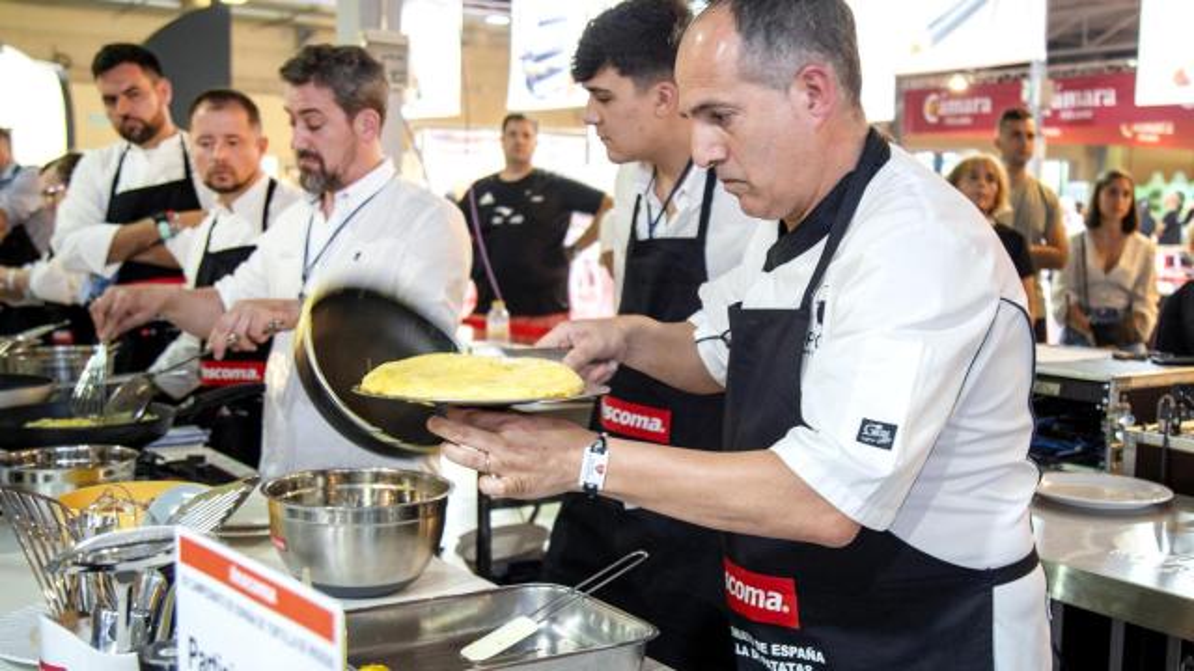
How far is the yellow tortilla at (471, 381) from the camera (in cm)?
149.9
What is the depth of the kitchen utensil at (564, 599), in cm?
147.6
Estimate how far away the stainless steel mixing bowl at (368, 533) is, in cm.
157.8
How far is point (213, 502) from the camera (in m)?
1.59
